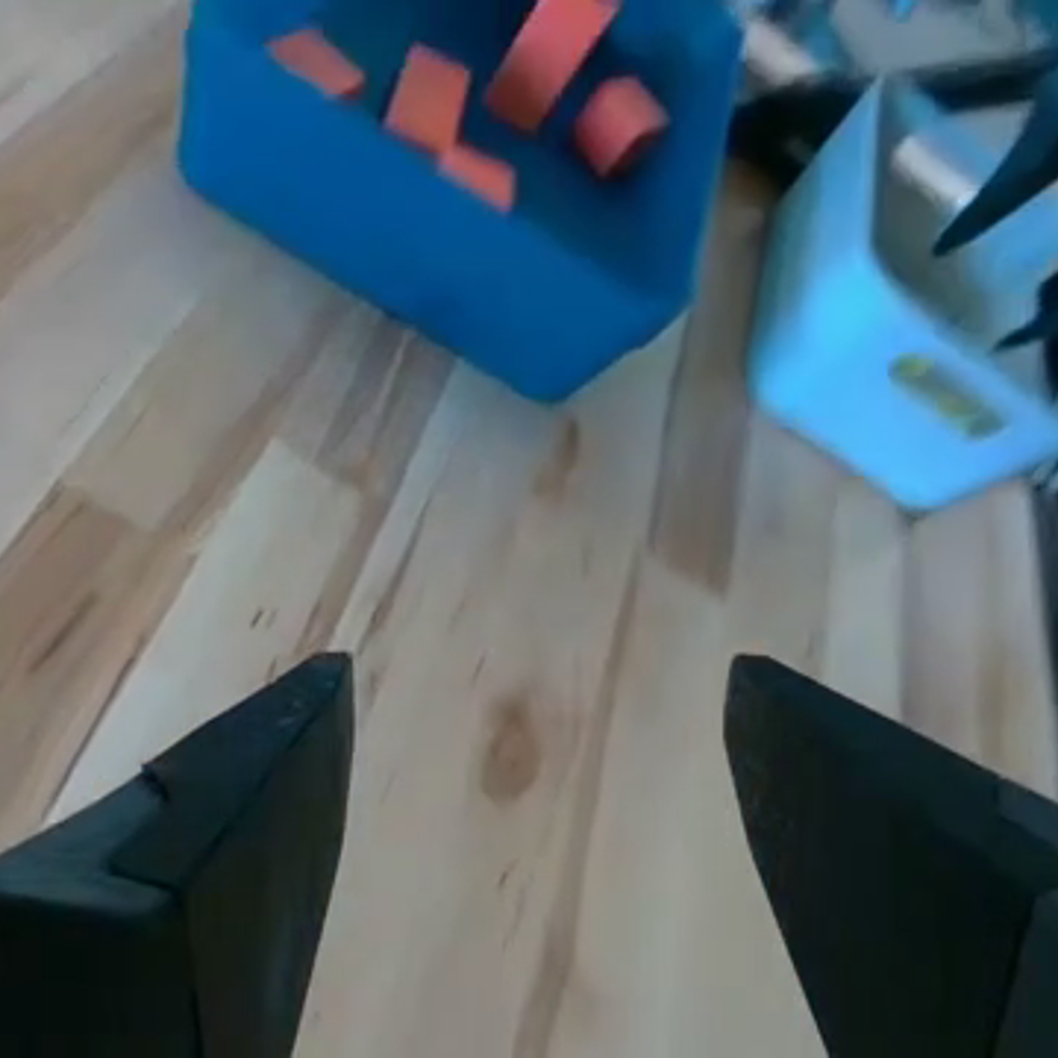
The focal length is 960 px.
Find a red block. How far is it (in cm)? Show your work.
Position in the image: (436, 77)
Endpoints: (395, 85), (463, 113)
Apparent size = sqrt((463 - 395)^2 + (113 - 85)^2) = 74 px
Physical size: about 3.0 cm
Depth = focal length * physical size / apparent size = 960 * 3.0 / 74 = 38.9 cm
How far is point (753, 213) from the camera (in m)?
0.523
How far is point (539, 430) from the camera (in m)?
0.360
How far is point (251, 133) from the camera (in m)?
0.306
